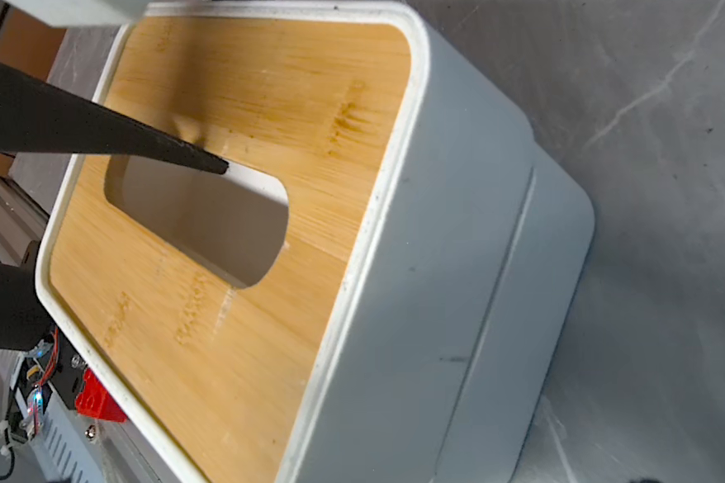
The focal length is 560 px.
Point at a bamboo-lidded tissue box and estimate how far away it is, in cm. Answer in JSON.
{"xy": [314, 308], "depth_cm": 13.4}
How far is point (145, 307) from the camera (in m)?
0.181
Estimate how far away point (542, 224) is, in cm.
18.0
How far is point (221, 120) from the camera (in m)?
0.178
